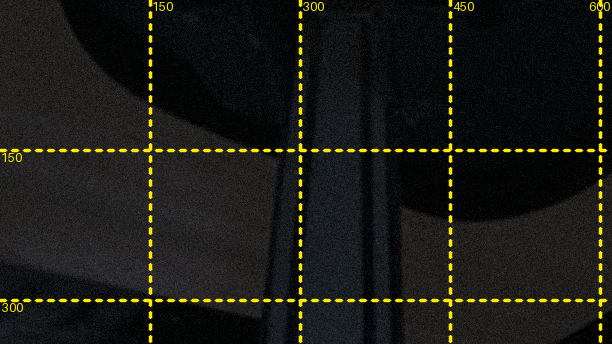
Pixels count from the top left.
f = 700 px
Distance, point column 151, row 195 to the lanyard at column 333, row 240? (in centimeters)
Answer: About 29.1 centimeters.
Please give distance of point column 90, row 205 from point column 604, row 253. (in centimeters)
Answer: About 35.7 centimeters.
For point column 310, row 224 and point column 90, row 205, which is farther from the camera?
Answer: Point column 90, row 205.
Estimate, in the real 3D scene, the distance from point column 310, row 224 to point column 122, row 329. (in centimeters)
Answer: About 177.9 centimeters.
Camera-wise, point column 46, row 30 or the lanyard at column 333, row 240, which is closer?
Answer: The lanyard at column 333, row 240.
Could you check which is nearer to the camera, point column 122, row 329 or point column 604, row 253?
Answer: Point column 604, row 253.
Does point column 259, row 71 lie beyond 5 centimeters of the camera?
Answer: Yep.
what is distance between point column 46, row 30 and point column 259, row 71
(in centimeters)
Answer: About 21.5 centimeters.
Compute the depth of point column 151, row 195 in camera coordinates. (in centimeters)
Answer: About 36.6 centimeters.
